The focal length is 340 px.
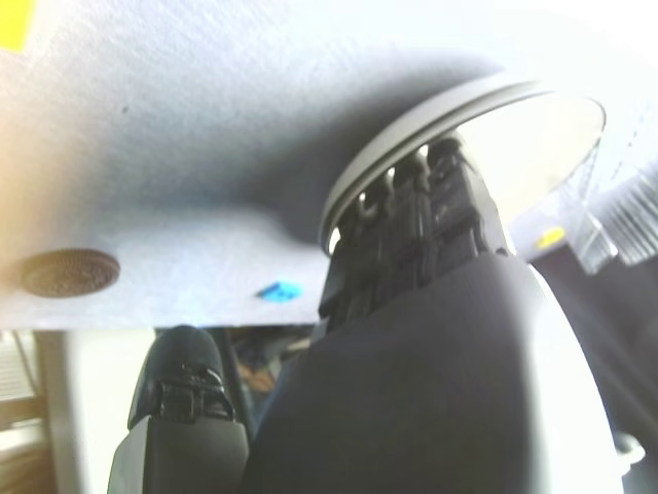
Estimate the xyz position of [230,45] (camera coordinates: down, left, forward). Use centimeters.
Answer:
(-7.3, 4.1, 11.3)

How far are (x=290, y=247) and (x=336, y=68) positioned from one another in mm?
154

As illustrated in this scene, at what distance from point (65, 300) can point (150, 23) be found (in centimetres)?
18.3

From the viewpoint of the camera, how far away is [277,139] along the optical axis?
16.1 cm

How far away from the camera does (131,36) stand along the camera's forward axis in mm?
98

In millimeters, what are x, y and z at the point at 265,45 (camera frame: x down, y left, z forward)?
(-76, 30, 119)

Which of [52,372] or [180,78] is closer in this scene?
[180,78]

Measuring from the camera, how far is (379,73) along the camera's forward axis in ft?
0.494

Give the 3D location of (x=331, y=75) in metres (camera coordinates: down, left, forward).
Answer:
(-0.078, 0.009, 0.142)

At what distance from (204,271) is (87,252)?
0.263ft

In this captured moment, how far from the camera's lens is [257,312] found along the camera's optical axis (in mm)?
378

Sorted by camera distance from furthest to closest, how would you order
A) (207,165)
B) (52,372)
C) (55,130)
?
(52,372)
(207,165)
(55,130)

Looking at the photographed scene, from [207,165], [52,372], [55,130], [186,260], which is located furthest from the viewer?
[52,372]

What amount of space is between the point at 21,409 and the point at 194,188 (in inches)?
22.50

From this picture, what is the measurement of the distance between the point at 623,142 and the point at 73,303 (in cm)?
50.9

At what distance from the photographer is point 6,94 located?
0.096m

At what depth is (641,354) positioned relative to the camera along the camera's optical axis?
0.720 m

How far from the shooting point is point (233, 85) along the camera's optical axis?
127 millimetres

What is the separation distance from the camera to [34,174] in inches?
4.86

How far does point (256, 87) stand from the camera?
132 mm

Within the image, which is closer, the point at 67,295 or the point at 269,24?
the point at 269,24

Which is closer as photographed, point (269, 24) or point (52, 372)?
point (269, 24)

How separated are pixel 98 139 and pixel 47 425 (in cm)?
59.8
